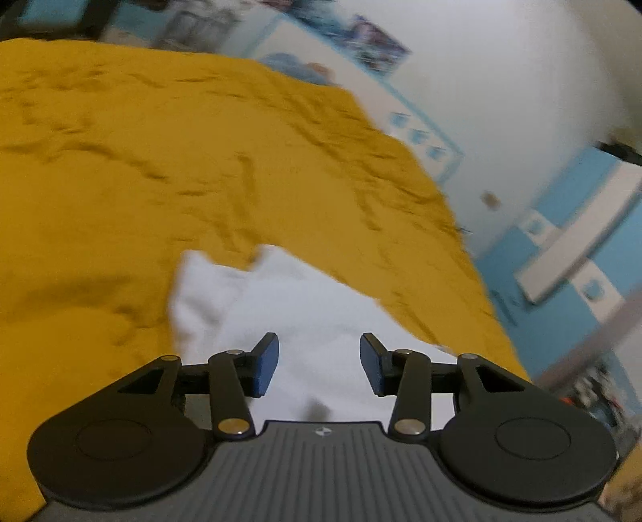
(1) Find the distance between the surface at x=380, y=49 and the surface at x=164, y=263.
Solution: 189.4 cm
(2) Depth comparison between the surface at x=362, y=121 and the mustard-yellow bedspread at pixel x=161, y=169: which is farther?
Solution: the surface at x=362, y=121
